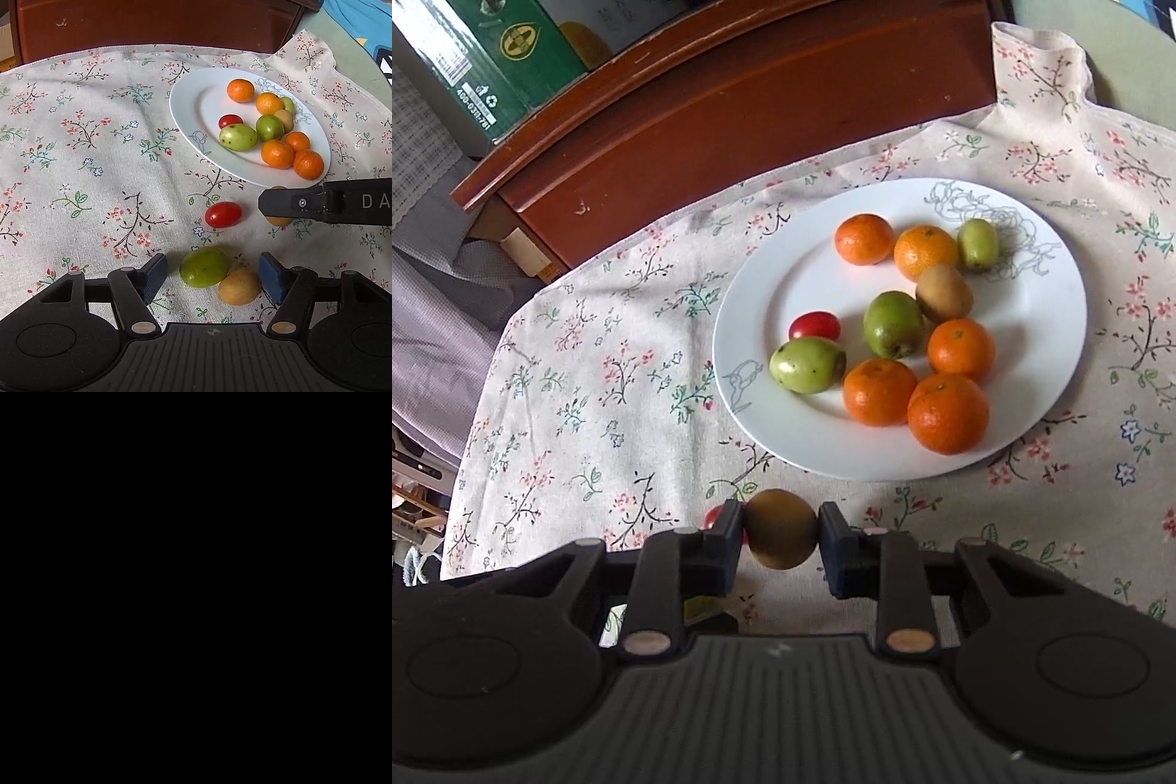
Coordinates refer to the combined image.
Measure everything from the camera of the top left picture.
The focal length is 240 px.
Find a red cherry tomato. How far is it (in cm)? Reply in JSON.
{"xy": [223, 215], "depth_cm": 18.3}
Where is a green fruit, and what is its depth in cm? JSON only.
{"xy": [204, 268], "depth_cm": 15.1}
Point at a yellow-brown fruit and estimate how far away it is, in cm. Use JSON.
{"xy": [240, 287], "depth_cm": 14.9}
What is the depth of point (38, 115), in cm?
19.7
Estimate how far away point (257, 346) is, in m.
0.053
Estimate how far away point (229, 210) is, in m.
0.185
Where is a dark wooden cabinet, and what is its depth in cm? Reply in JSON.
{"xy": [149, 13], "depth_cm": 23.9}
